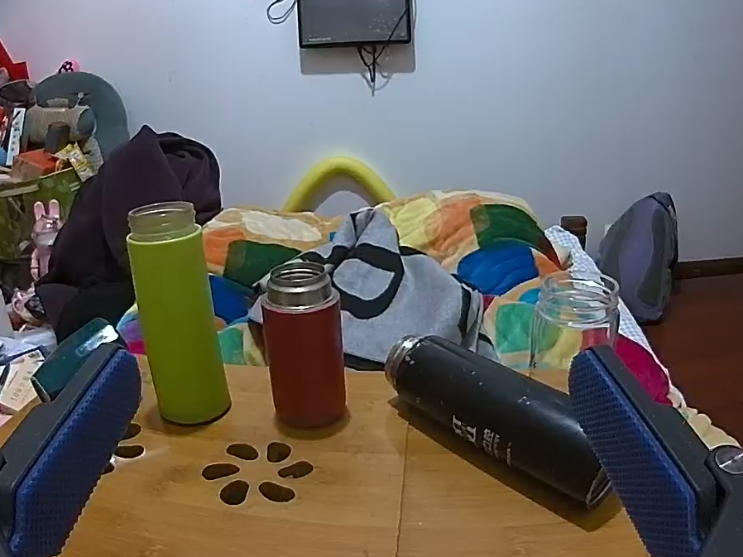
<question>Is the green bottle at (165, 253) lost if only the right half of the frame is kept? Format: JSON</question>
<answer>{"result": "yes"}</answer>
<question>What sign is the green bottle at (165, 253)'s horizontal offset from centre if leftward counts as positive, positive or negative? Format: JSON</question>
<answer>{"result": "positive"}</answer>
